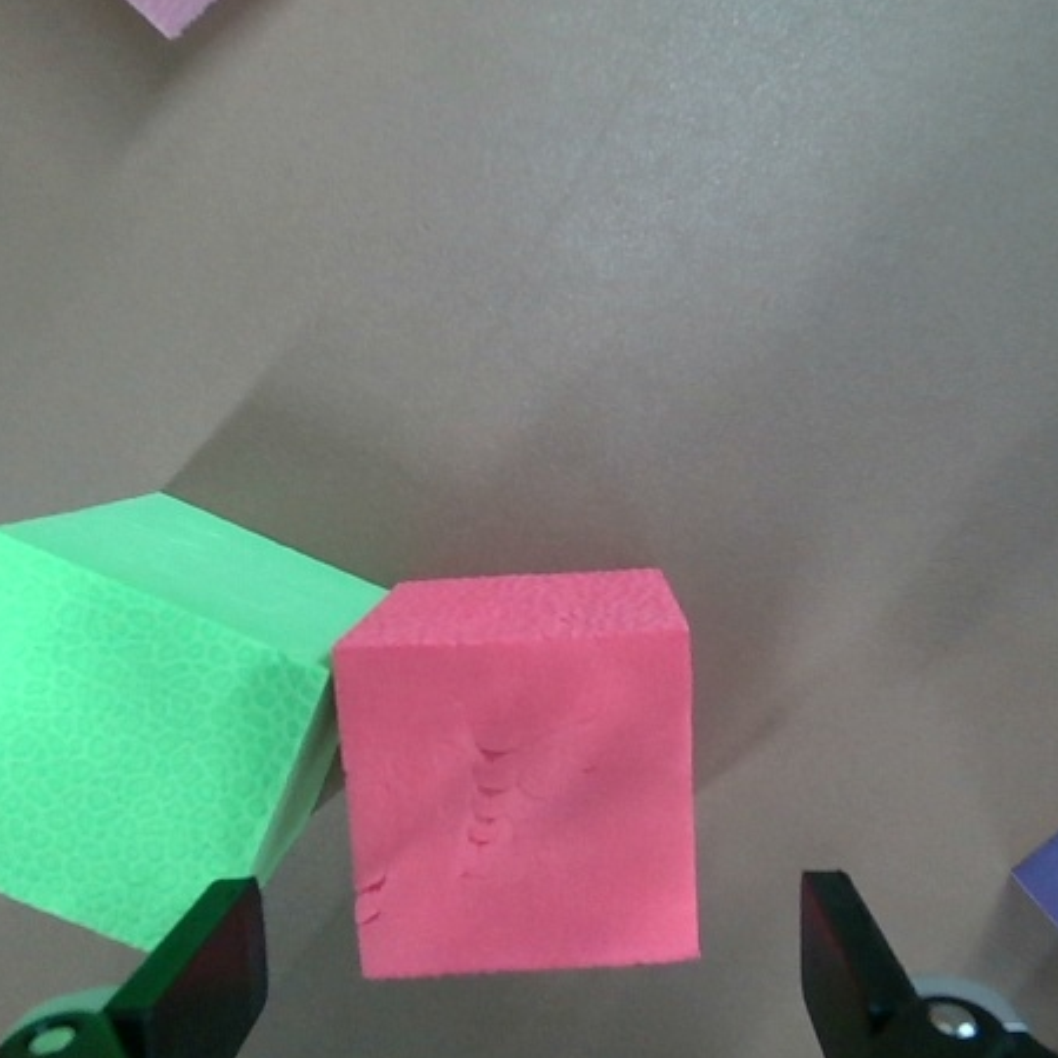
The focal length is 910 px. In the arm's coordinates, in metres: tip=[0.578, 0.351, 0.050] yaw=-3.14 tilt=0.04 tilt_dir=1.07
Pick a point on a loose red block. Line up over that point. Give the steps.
Loose red block: pixel (516, 777)
Spot straight below the gripper: (533, 890)
Error right in the image ≈ -0.002 m
Error up in the image ≈ 0.024 m
Image right, in the arm's axes = (cos(yaw), sin(yaw)) = (cos(-3.14), sin(-3.14)) = (-1.000, -0.002)
Image up, in the arm's axes = (-sin(yaw), cos(yaw)) = (0.002, -1.000)
Move = error right × image right + error up × image up = -0.002 × (-1.000, -0.002) + 0.024 × (0.002, -1.000) = (0.002, -0.024) m
Goal = tip + move = (0.578, 0.351) + (0.002, -0.024) = (0.580, 0.327) m
Length of the move = √(0.002² + (-0.024)²) = 0.024 m
Lined up before the move (within 0.02 m)? 0.024 ≥ 0.02, so no
